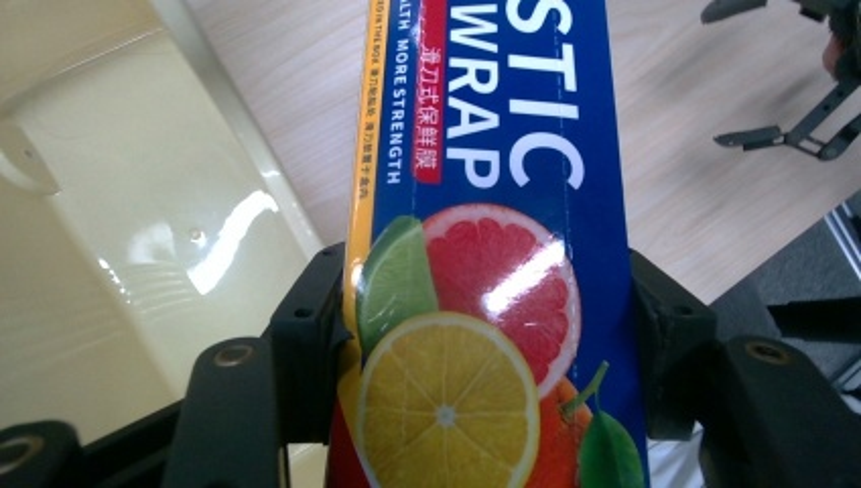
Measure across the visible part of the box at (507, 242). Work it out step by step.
Real size ≈ 5.6 cm
Endpoints: (348, 242), (624, 242)
Size in the image = 624 - 348 = 276 px
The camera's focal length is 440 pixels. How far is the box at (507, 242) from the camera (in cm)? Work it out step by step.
Depth = focal length × real size / size in the image = 440 × 5.6 / 276 = 8.9 cm
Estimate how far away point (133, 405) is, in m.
0.267
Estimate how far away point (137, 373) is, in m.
0.288
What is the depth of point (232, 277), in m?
0.326
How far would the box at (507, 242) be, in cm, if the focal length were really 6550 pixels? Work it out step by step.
Depth = focal length × real size / size in the image = 6550 × 5.6 / 276 = 132.9 cm
